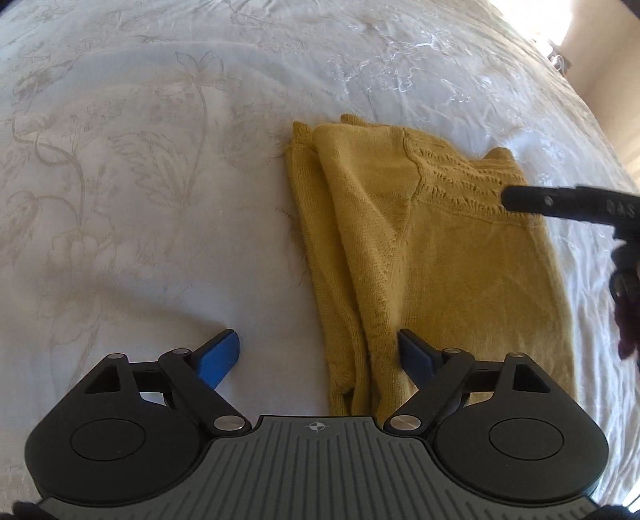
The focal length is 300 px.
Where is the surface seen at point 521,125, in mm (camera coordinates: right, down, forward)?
(289, -199, 305)

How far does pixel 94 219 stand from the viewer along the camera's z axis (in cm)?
12.2

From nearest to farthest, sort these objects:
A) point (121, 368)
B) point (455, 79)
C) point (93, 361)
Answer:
point (121, 368), point (93, 361), point (455, 79)

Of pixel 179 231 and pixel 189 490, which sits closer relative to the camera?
pixel 189 490

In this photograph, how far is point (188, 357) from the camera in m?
0.091

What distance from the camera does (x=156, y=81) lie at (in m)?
0.163

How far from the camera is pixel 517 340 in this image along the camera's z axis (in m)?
0.161

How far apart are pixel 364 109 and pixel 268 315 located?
0.174 m

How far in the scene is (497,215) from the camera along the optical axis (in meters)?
0.185

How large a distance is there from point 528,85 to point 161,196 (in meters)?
0.743

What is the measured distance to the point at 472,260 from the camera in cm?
17.3

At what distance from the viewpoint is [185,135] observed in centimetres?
15.3

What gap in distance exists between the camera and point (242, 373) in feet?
0.408

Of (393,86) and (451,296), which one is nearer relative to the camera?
(451,296)

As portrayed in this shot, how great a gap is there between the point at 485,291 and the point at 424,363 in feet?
0.319

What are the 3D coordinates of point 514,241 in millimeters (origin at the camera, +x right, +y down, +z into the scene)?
(145, -18, 181)

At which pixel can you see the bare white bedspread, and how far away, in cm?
[160,200], 13.8 cm

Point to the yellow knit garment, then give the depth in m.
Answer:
(420, 248), 0.163 m

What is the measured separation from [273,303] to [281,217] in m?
0.048
